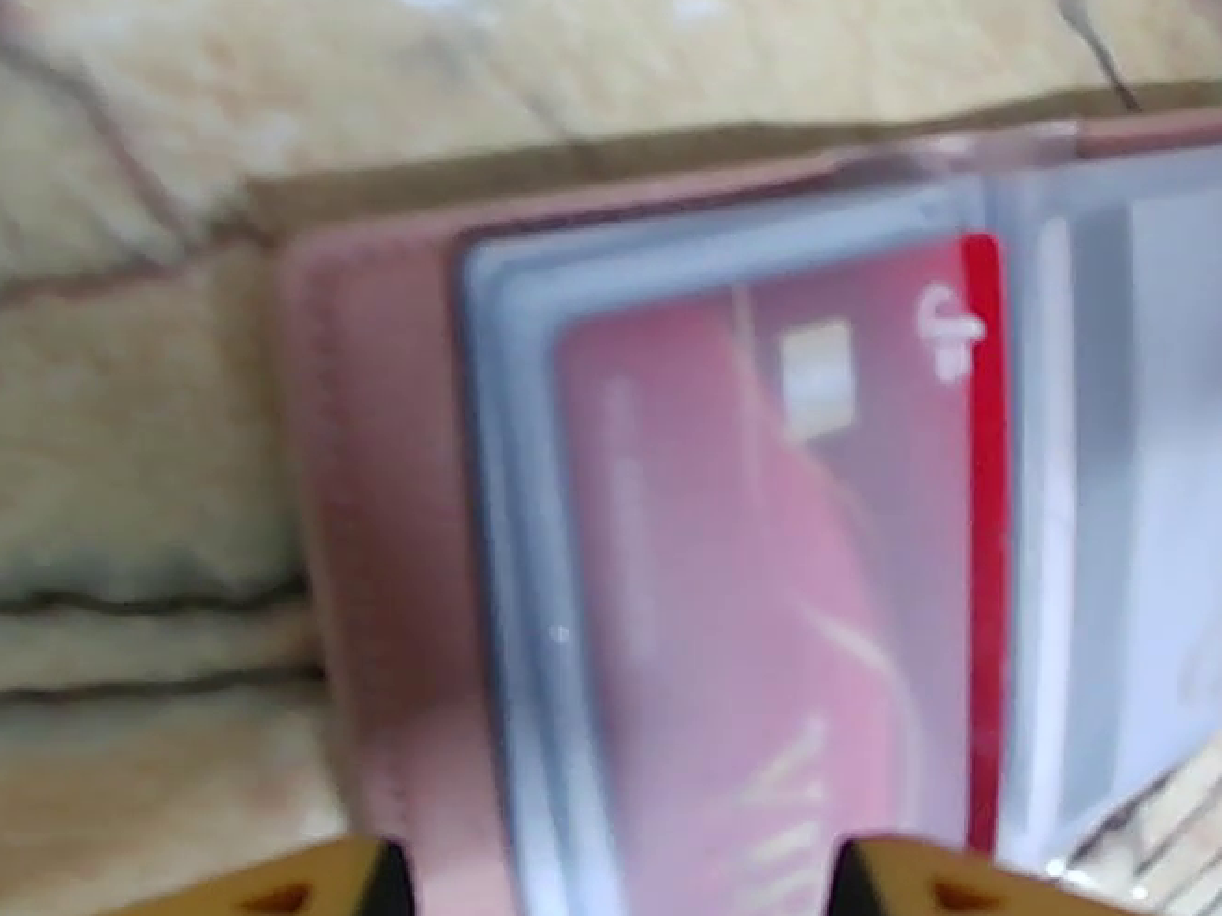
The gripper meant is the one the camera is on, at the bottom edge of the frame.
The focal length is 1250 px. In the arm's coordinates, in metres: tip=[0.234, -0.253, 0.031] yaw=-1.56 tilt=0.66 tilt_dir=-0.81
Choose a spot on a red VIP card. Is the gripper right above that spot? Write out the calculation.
Red VIP card: at (770, 588)
Spot straight below the gripper: (454, 761)
Error right in the image ≈ 0.031 m
Error up in the image ≈ 0.015 m
Image right, in the arm's axes = (cos(yaw), sin(yaw)) = (cos(-1.56), sin(-1.56)) = (0.011, -1.000)
Image up, in the arm's axes = (-sin(yaw), cos(yaw)) = (1.000, 0.011)
Move = error right * image right + error up * image up = 0.031 * (0.011, -1.000) + 0.015 * (1.000, 0.011) = (0.015, -0.031) m
New position = tip + move = (0.234, -0.253) + (0.015, -0.031) = (0.249, -0.284) m
Distance to move = sqrt(0.015^2 + (-0.031)^2) = 0.034 m
Lined up (within 0.02 m)? 0.034 >= 0.02, so no
